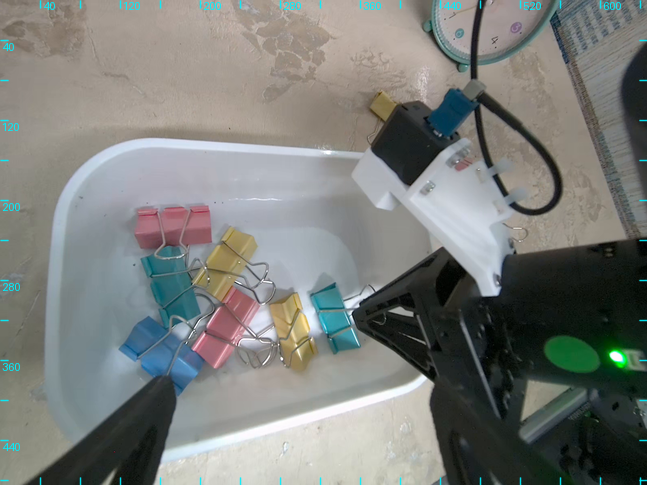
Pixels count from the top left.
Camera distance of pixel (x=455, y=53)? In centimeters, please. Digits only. 35.0
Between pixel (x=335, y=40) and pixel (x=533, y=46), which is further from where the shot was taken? pixel (x=533, y=46)
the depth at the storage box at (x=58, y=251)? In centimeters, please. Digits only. 12.2
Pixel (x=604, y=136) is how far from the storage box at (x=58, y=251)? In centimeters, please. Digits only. 75.8
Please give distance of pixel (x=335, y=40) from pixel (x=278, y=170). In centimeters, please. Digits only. 18.9
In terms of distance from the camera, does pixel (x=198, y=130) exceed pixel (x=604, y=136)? no
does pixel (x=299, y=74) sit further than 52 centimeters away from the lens no
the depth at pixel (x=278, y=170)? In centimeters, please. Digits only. 20.0
